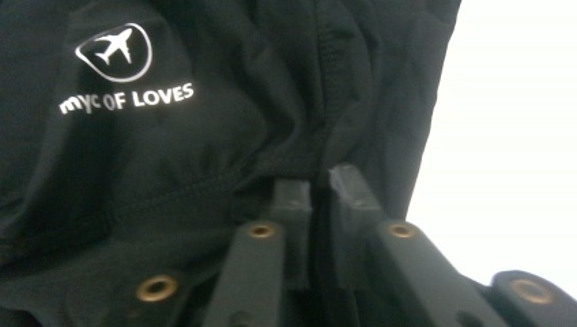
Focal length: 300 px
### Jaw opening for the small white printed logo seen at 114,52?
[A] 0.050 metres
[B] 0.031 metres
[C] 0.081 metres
[B] 0.031 metres

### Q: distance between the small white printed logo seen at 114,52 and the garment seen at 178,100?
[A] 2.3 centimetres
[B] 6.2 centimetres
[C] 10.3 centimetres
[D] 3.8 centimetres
[D] 3.8 centimetres

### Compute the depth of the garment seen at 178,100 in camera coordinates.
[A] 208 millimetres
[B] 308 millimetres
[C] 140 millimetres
[C] 140 millimetres

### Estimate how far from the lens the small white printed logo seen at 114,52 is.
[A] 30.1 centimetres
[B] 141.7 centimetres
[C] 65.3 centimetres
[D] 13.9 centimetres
[D] 13.9 centimetres

